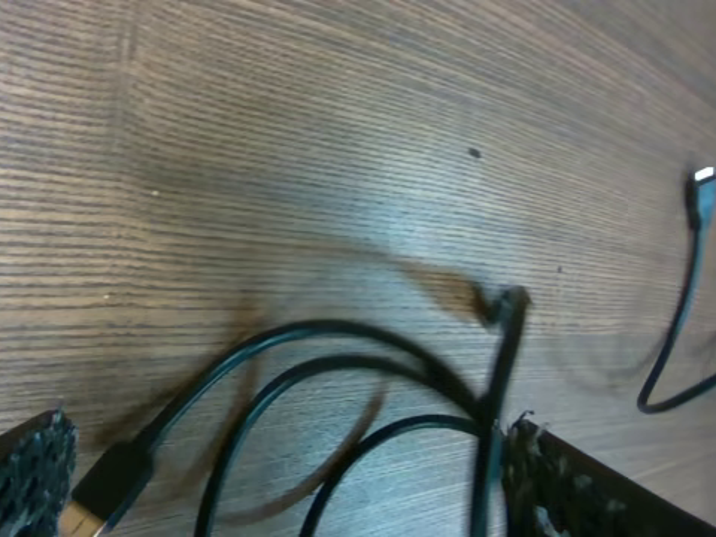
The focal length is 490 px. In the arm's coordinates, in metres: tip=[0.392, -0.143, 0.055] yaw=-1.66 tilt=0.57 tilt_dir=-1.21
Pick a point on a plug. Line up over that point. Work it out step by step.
Plug: at (703, 179)
Spot straight below the gripper: (182, 333)
Error right in the picture ≈ 0.351 m
Error up in the picture ≈ 0.045 m
Picture right, in the arm's axes = (cos(yaw), sin(yaw)) = (cos(-1.66), sin(-1.66)) = (-0.089, -0.996)
Picture up, in the arm's axes = (-sin(yaw), cos(yaw)) = (0.996, -0.089)
Move = error right * picture right + error up * picture up = 0.351 * (-0.089, -0.996) + 0.045 * (0.996, -0.089) = (0.014, -0.354) m
Target = tip + move = (0.392, -0.143) + (0.014, -0.354) = (0.406, -0.497) m
Distance to move = sqrt(0.014^2 + (-0.354)^2) = 0.354 m
Lined up before moving (within 0.02 m)? 0.354 >= 0.02, so no
